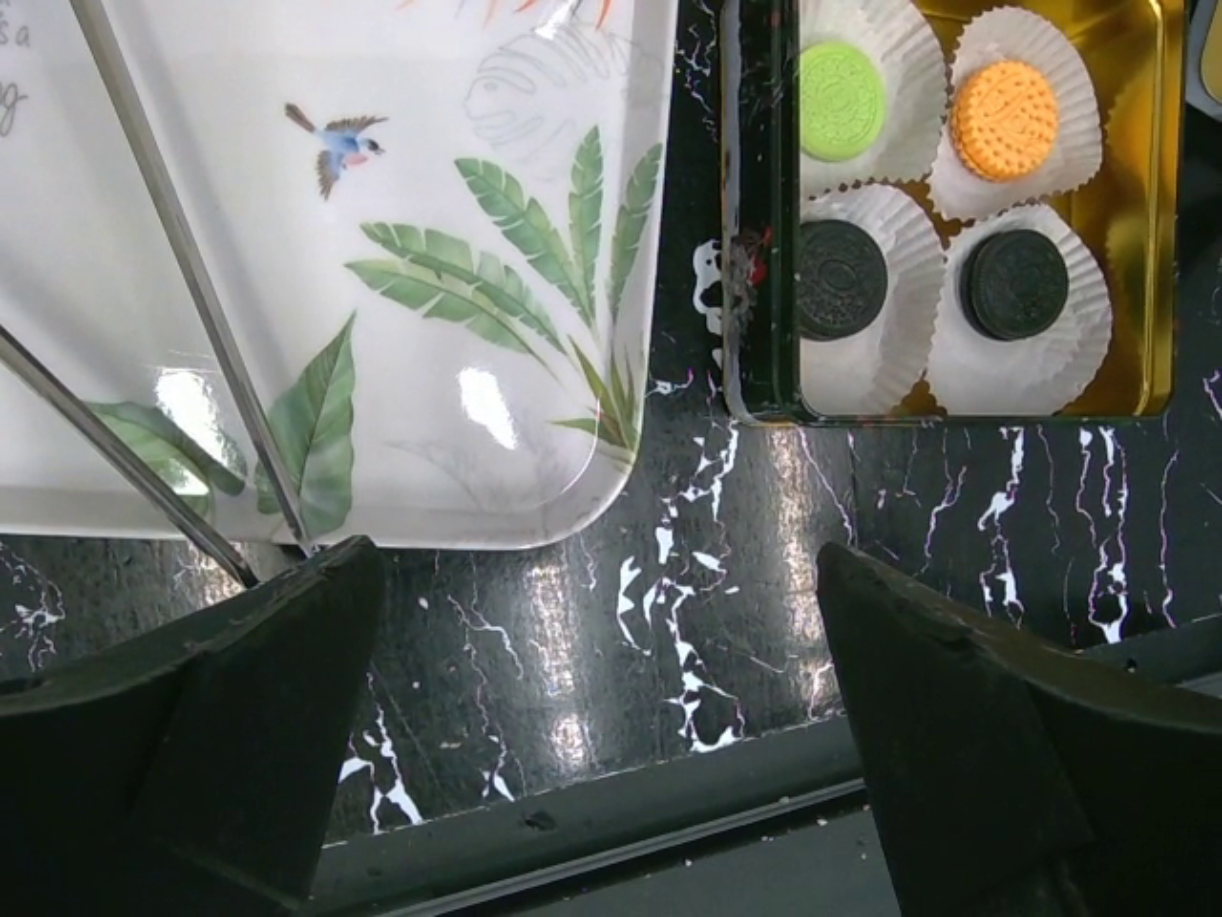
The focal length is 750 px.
[request] Placing a thin print of this photo face up on a lightbox and looking down, which side would the cookies appear on: right or left?
[reply] Right.
[request] In standard image coordinates, is the x value of the green cookie at (842,102) greater than half the image width?
[reply] Yes.
